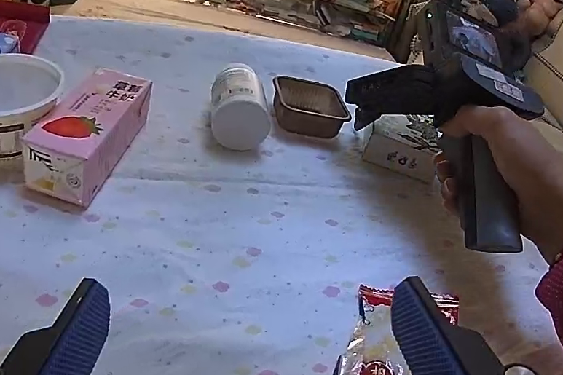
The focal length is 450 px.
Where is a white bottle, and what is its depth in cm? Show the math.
Position in the image: (242, 123)
Edges: (212, 107), (267, 107)
Apparent size = 267 − 212 = 55 px
Real size ≈ 4.3 cm
Depth = focal length × real size / apparent size = 450 × 4.3 / 55 = 35.2 cm
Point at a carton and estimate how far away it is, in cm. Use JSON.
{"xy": [76, 145], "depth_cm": 26.0}
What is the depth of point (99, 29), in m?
0.455
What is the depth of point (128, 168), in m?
0.315
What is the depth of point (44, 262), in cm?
23.3
